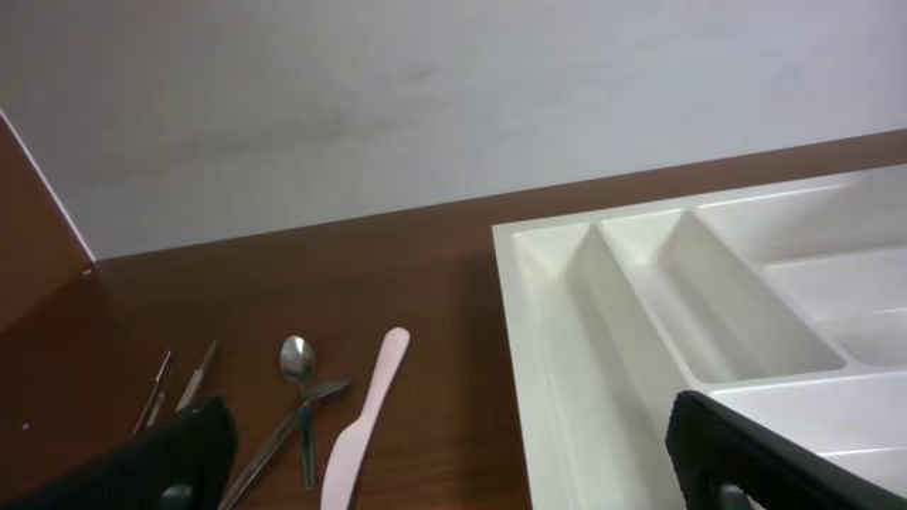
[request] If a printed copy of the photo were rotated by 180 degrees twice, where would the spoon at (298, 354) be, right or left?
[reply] left
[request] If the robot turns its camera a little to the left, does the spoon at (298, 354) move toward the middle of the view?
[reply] yes
